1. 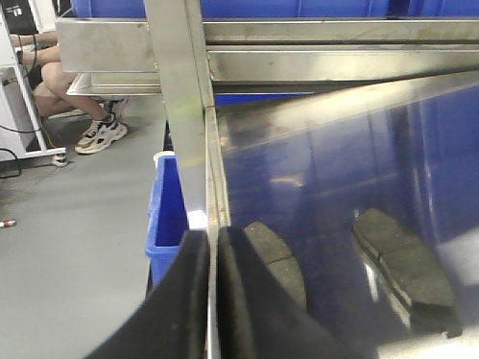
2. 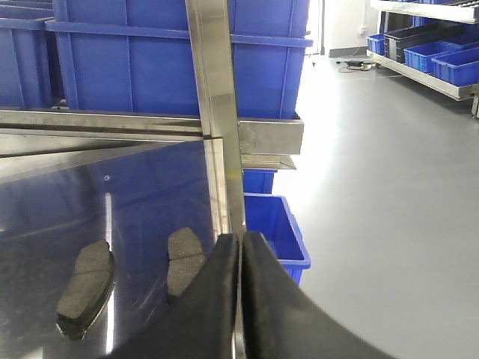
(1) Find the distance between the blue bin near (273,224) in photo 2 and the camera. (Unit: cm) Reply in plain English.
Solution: 146.4 cm, roughly.
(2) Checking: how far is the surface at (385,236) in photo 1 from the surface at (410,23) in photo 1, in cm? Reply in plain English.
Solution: roughly 37.1 cm
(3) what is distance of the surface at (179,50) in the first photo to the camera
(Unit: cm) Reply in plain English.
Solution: 59.4 cm, roughly.
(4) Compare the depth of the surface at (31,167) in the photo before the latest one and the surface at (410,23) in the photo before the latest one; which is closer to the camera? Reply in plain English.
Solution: The surface at (410,23) in the photo before the latest one, I think.
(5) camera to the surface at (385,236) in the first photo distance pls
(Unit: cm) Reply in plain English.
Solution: Depth: 36.2 cm.
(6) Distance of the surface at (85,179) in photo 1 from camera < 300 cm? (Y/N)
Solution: Y
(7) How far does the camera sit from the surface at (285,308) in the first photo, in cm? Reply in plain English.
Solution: It's roughly 8.5 cm from the lens.
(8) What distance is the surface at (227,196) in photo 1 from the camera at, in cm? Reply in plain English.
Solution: Depth: 45.3 cm.
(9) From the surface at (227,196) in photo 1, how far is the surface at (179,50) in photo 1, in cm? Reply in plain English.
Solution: It's about 23.9 cm.
